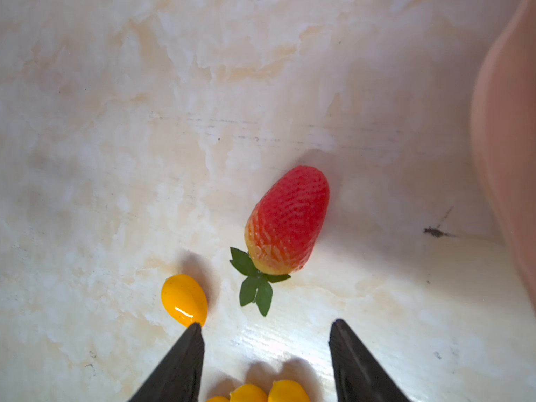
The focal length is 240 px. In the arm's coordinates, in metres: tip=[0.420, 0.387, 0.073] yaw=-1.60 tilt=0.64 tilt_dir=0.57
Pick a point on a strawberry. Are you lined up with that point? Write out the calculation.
Strawberry: pixel (283, 226)
Spot straight below the gripper: (305, 294)
Offset right in the picture ≈ -0.002 m
Offset up in the picture ≈ 0.041 m
Picture right, in the arm's axes = (cos(yaw), sin(yaw)) = (cos(-1.60), sin(-1.60)) = (-0.029, -1.000)
Picture up, in the arm's axes = (-sin(yaw), cos(yaw)) = (1.000, -0.029)
Move = offset right × picture right + offset up × picture up = -0.002 × (-0.029, -1.000) + 0.041 × (1.000, -0.029) = (0.041, 0.001) m
New position = tip + move = (0.420, 0.387) + (0.041, 0.001) = (0.461, 0.388) m
Distance to move = √(0.041² + 0.001²) = 0.041 m
Lined up (within 0.02 m)? 0.041 ≥ 0.02, so no
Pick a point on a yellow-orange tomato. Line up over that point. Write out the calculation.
Yellow-orange tomato: pixel (183, 296)
Spot straight below the gripper: (305, 294)
Offset right in the picture ≈ -0.079 m
Offset up in the picture ≈ -0.005 m
Picture right, in the arm's axes = (cos(yaw), sin(yaw)) = (cos(-1.60), sin(-1.60)) = (-0.029, -1.000)
Picture up, in the arm's axes = (-sin(yaw), cos(yaw)) = (1.000, -0.029)
Move = offset right × picture right + offset up × picture up = -0.079 × (-0.029, -1.000) + (-0.005) × (1.000, -0.029) = (-0.003, 0.079) m
New position = tip + move = (0.420, 0.387) + (-0.003, 0.079) = (0.417, 0.466) m
Distance to move = √((-0.003)² + 0.079²) = 0.079 m
Lined up before moving (within 0.02 m)? 0.079 ≥ 0.02, so no
